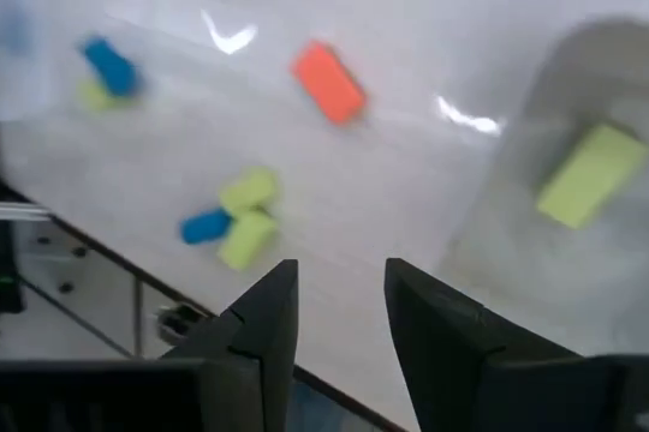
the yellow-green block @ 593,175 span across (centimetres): 3.3
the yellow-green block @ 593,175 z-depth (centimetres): 23.1
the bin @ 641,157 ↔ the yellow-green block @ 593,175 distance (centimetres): 2.4
